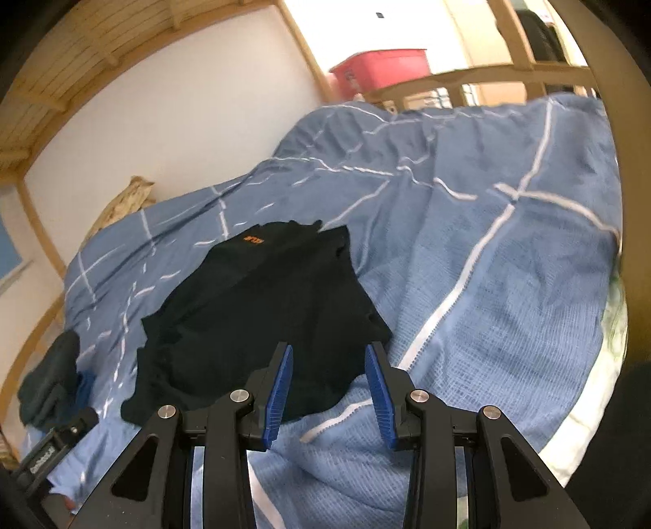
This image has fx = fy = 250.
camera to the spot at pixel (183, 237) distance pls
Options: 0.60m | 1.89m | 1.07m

0.60m

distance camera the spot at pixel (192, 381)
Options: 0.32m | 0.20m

0.20m

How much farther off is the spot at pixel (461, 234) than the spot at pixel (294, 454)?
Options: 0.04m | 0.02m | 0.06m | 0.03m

0.06m

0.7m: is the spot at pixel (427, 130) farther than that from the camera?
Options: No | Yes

No

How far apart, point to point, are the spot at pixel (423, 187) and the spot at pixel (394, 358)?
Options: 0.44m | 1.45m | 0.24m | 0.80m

0.24m

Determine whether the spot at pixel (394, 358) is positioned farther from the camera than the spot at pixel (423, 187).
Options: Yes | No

No

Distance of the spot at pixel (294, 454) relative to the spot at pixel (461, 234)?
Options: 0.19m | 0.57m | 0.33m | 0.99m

0.19m

